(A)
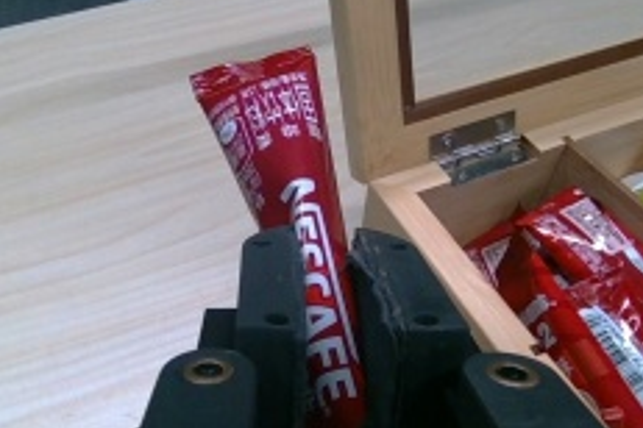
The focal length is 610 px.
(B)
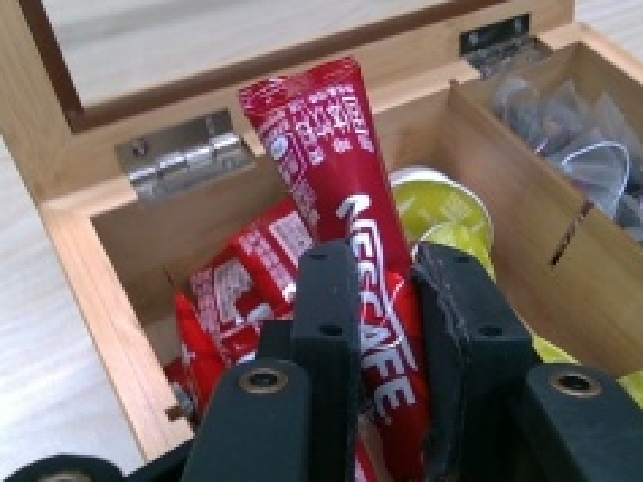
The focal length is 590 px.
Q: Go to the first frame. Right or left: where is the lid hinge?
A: right
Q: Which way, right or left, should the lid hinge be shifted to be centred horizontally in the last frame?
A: right
